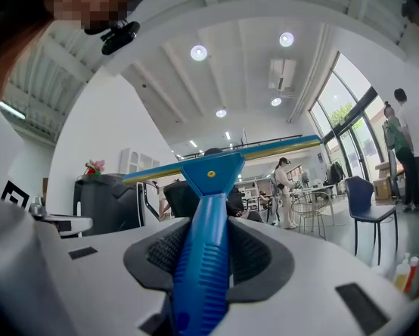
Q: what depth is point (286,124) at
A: 238.3 inches
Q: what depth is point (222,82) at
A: 195.9 inches
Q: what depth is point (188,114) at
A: 278.0 inches
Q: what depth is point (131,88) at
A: 91.2 inches
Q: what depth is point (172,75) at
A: 175.4 inches
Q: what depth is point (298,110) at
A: 192.1 inches
